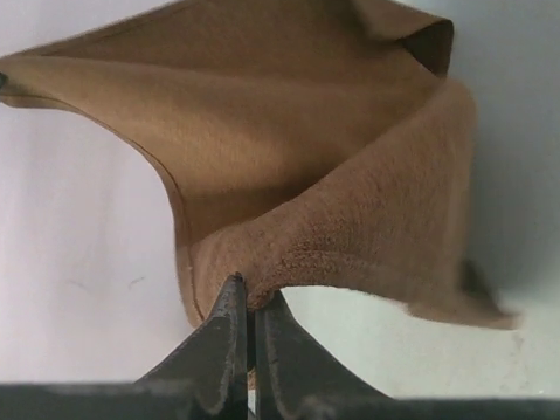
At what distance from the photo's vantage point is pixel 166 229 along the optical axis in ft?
2.81

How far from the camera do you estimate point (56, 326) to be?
80.1cm

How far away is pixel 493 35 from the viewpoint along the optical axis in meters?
0.47

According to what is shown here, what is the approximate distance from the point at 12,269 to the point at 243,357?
2.533 ft

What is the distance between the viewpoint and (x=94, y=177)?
776mm

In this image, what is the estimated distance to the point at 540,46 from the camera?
1.406 feet

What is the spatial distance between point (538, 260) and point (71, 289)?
0.68 metres

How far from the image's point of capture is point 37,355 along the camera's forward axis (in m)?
0.80

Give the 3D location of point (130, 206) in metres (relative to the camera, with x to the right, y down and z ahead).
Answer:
(-0.246, -0.005, 0.816)

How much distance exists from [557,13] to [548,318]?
0.25m

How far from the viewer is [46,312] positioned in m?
0.79

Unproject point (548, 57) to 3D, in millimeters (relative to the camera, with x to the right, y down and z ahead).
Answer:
(218, -123, 421)

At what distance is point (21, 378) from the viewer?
2.600ft

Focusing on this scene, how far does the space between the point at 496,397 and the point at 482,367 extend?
44.5 centimetres

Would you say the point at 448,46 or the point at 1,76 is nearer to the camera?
the point at 1,76

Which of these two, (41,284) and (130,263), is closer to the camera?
(41,284)

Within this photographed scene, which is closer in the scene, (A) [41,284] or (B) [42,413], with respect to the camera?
(B) [42,413]
